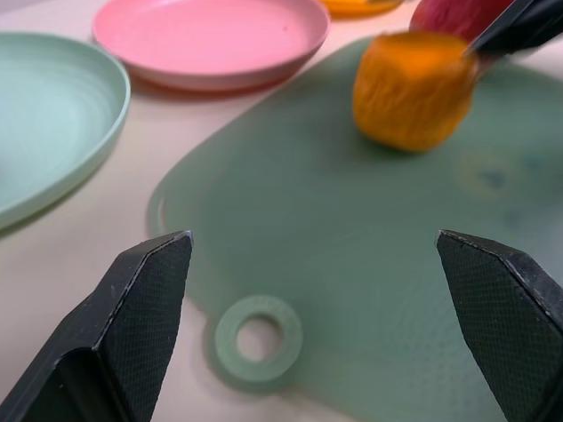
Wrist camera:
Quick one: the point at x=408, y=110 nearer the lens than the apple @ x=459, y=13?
Yes
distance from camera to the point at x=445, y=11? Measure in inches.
9.4in
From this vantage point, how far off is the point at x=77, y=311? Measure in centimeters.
6.2cm
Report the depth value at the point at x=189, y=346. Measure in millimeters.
139mm
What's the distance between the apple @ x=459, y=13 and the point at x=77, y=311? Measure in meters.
0.278m
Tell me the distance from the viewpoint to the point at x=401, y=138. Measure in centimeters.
20.6cm
